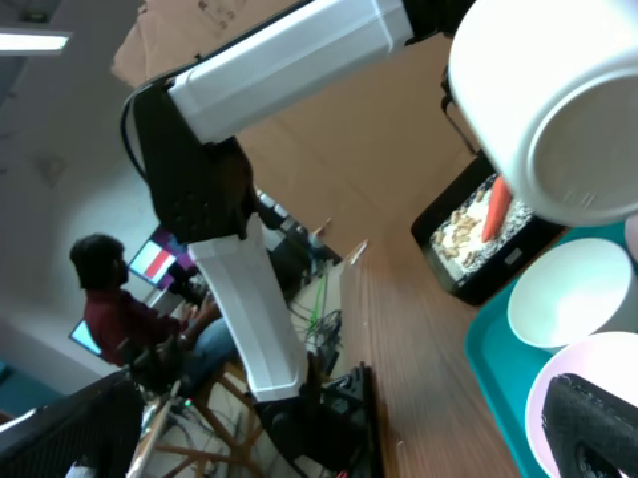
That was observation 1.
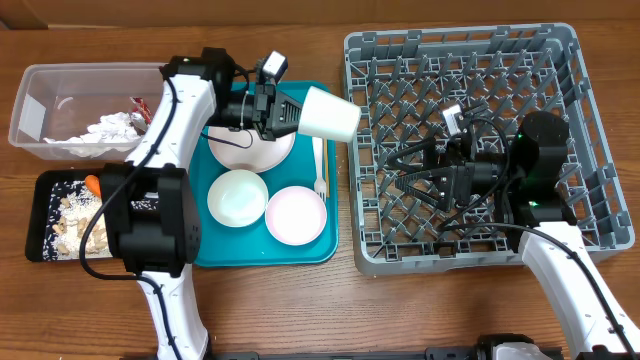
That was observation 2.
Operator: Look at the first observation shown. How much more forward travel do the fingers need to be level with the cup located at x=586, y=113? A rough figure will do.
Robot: about 2in
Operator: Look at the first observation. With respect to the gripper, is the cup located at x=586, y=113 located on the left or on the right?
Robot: right
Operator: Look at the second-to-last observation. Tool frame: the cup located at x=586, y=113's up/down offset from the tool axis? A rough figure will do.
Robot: up: 2in
